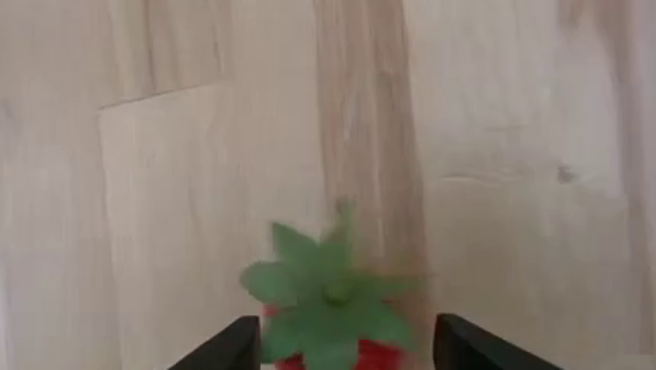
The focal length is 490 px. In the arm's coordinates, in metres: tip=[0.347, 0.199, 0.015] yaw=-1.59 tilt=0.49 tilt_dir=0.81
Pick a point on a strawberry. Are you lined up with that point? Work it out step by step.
Strawberry: at (328, 340)
Going straight down, the gripper lands at: (349, 331)
Gap right in the image: about -0.004 m
Gap up in the image: about -0.002 m
Image right, in the arm's axes = (cos(yaw), sin(yaw)) = (cos(-1.59), sin(-1.59)) = (-0.019, -1.000)
Image up, in the arm's axes = (-sin(yaw), cos(yaw)) = (1.000, -0.019)
Move = gap right * image right + gap up * image up = -0.004 * (-0.019, -1.000) + (-0.002) * (1.000, -0.019) = (-0.002, 0.004) m
Target = tip + move = (0.347, 0.199) + (-0.002, 0.004) = (0.345, 0.203) m
Length of the move = sqrt((-0.002)^2 + 0.004^2) = 0.004 m
Lined up (within 0.02 m)? 0.004 < 0.02, so yes
